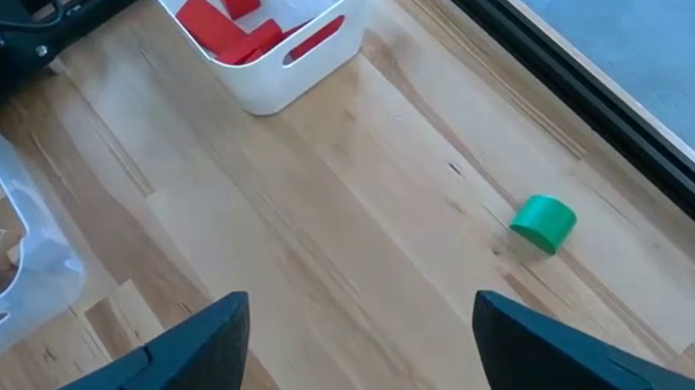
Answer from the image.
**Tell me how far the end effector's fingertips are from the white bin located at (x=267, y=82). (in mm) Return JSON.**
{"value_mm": 255}

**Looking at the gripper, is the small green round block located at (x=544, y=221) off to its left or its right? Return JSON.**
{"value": "right"}

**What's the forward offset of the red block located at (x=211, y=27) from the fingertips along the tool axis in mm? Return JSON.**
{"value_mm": 301}

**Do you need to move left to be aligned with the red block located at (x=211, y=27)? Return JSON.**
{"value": true}

